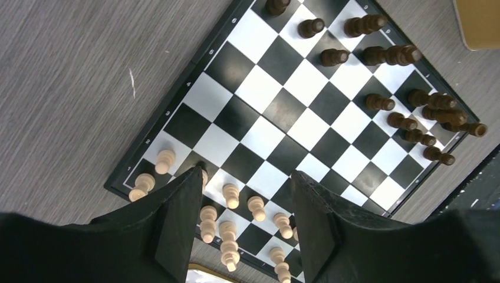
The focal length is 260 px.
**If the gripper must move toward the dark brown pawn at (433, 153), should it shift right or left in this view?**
right

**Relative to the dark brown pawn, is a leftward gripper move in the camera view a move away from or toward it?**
away from

